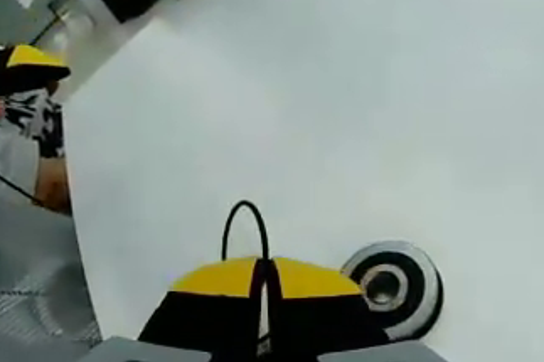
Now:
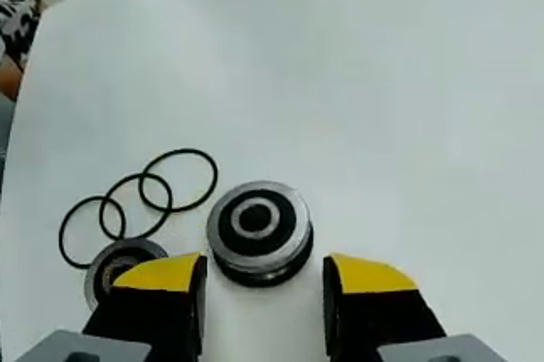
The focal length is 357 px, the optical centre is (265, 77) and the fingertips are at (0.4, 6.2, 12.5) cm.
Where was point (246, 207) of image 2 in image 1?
[372, 277]
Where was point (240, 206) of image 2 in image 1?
[366, 276]
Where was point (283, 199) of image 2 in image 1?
[404, 259]
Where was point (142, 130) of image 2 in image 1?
[202, 190]
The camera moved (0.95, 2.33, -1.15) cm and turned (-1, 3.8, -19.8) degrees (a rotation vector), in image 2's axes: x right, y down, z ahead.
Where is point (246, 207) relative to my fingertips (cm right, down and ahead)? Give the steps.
In image 1: (372, 277)
Lens distortion: too large to triangulate
Estimated depth ≈ 13.7 cm
Right of the camera ≈ -0.8 cm
Down from the camera ≈ 5.3 cm
Offset = (right, down, depth) - fingertips = (-0.8, 5.3, 13.7) - (0.4, 6.2, 12.5) = (-1.2, -0.9, 1.2) cm
Is that point where the fingertips would close? maybe
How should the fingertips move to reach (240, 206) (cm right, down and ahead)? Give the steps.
In image 1: (366, 276)
Lens distortion: too large to triangulate
Estimated depth ≈ 13.8 cm
Right of the camera ≈ -1.0 cm
Down from the camera ≈ 5.2 cm
Offset = (right, down, depth) - fingertips = (-1.0, 5.2, 13.8) - (0.4, 6.2, 12.5) = (-1.4, -1.0, 1.3) cm
Is that point where the fingertips would close? maybe
